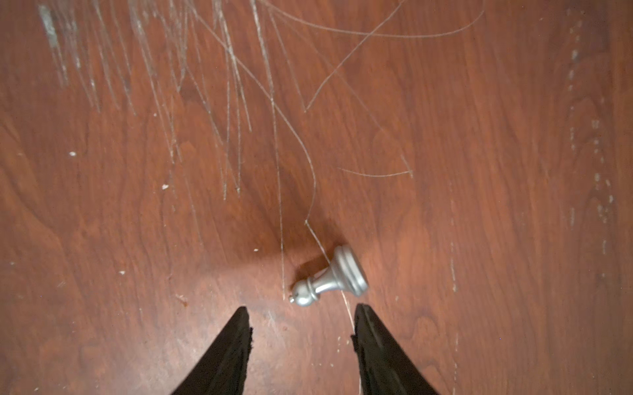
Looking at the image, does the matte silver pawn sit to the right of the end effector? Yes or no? yes
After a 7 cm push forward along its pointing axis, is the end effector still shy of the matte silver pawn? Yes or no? no
